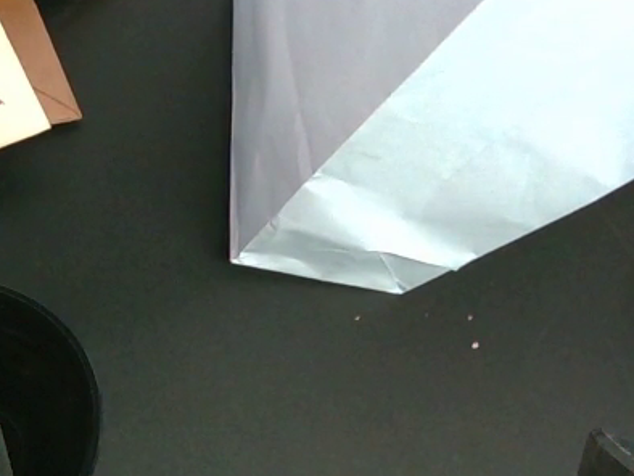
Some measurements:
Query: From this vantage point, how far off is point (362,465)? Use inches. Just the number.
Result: 12.8
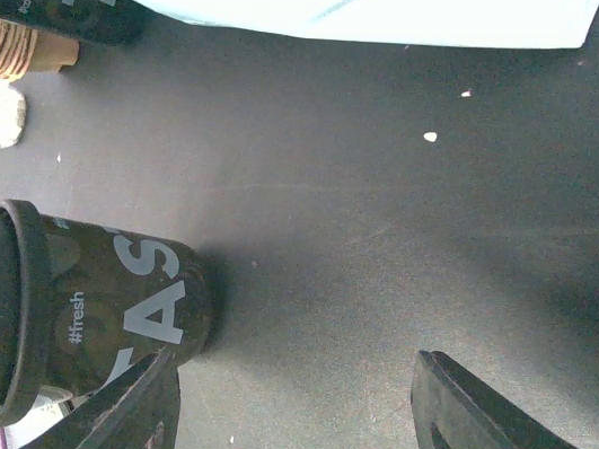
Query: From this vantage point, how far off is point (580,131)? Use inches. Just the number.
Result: 4.9
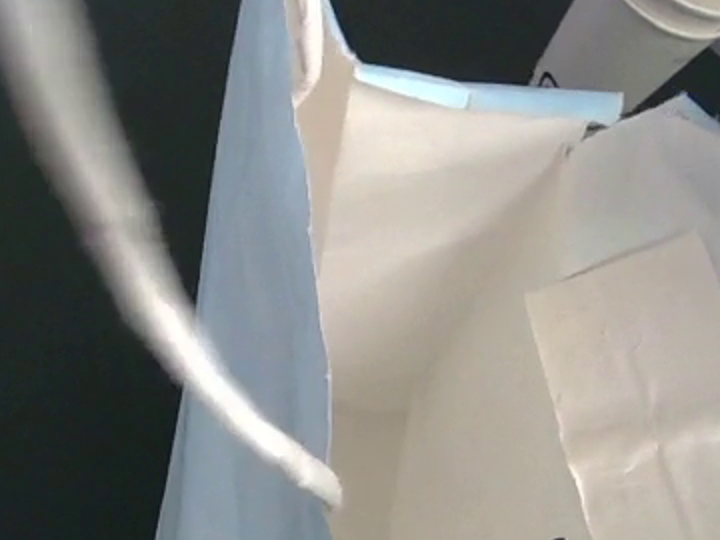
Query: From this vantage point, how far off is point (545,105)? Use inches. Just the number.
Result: 8.4
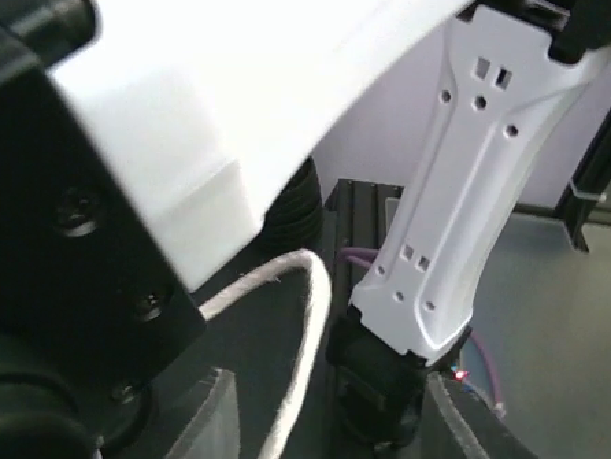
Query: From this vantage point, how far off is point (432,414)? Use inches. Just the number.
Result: 3.4
